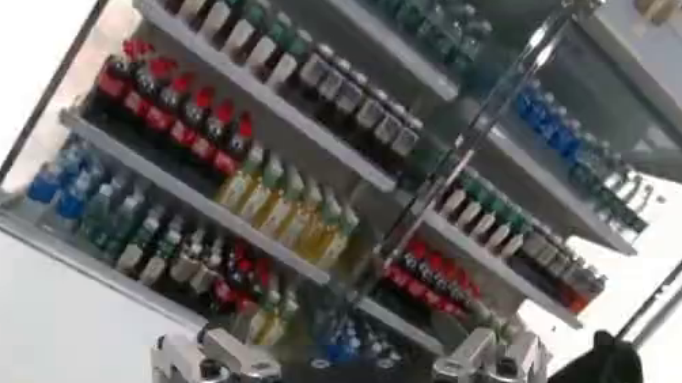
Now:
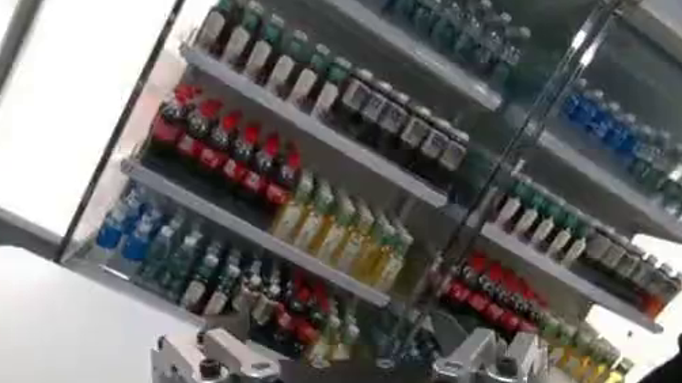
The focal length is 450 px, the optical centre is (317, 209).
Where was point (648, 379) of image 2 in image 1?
[564, 371]
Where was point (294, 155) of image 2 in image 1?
[246, 125]
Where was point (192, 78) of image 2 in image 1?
[144, 32]
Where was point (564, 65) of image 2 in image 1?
[519, 64]
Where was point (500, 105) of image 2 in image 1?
[455, 96]
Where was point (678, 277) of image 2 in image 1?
[602, 279]
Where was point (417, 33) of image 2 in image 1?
[381, 14]
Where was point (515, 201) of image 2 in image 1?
[461, 193]
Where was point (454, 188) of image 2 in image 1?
[402, 174]
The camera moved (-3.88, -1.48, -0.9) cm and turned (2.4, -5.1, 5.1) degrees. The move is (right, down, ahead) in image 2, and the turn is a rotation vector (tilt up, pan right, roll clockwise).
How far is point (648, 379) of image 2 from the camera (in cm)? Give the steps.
Match in image 1: (564, 371)
Lens distortion: small
Without the rotation = (564, 371) rotated by (-2.4, 5.1, -5.1) degrees = (639, 376)
Shift in x = 639 - 648 = -9 px, too small to triangulate
Depth ~ 139.1 cm
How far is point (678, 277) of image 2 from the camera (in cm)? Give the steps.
Match in image 1: (602, 279)
Lens distortion: small
Without the rotation = (602, 279) rotated by (-2.4, 5.1, -5.1) degrees = (670, 274)
Shift in x = 670 - 678 = -8 px, too small to triangulate
Depth ~ 158.0 cm
